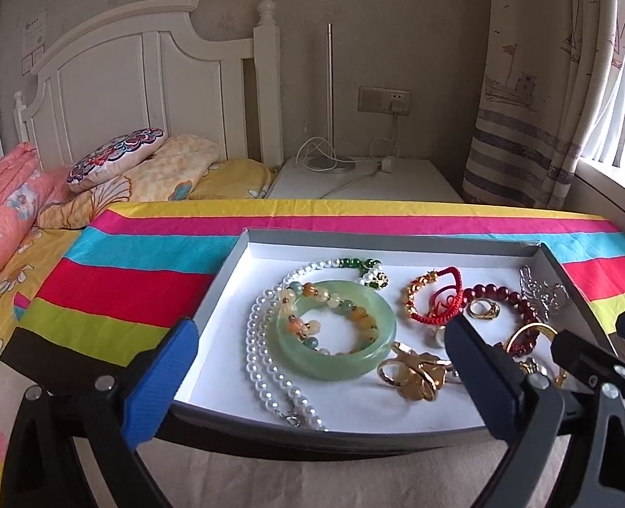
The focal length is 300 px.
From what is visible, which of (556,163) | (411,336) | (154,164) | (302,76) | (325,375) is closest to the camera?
(325,375)

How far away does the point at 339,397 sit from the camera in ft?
0.53

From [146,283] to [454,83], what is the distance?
1039 millimetres

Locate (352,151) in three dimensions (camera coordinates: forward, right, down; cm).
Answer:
(98.3, 13.7, -35.3)

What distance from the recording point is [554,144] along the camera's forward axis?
1.596ft

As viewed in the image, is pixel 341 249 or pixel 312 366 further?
pixel 341 249

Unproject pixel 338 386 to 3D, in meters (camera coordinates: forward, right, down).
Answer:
(0.167, 0.015, 0.079)

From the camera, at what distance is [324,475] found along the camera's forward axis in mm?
122

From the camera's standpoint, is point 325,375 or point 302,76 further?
point 302,76

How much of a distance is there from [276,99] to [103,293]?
83.0 cm

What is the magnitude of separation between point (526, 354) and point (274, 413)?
172mm

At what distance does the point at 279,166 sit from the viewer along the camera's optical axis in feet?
3.19

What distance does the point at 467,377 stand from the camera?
8.3cm

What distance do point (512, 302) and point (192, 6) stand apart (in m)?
1.15

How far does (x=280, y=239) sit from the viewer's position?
264 mm

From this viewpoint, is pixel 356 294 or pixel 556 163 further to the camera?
pixel 556 163

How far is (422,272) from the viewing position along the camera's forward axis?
24.9cm

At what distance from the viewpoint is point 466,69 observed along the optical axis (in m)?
0.77

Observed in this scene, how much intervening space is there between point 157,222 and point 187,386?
249 millimetres

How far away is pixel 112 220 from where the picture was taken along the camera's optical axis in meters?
0.34

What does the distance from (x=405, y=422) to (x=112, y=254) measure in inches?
12.86

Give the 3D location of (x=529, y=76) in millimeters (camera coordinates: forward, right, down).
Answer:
(493, 538, -431)

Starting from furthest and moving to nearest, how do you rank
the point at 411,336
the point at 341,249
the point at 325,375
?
the point at 341,249, the point at 411,336, the point at 325,375
